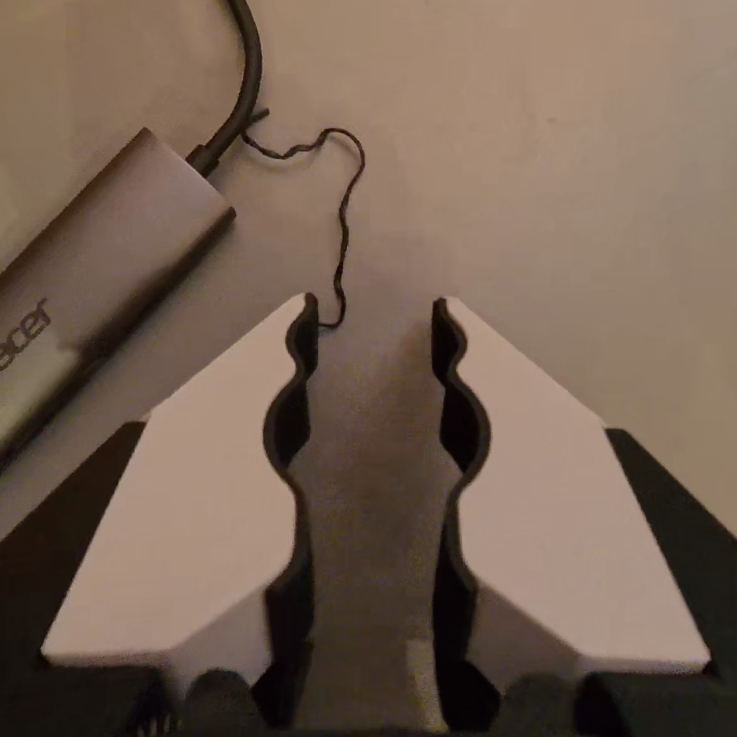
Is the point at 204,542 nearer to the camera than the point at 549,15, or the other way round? point at 204,542
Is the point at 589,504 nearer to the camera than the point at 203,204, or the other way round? point at 589,504
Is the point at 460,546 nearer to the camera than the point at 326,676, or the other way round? point at 460,546
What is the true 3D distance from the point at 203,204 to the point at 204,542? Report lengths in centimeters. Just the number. 9.5
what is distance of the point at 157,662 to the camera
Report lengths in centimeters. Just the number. 6.3
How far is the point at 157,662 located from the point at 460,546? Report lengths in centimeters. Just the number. 3.6
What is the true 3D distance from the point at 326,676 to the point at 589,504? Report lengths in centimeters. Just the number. 10.1
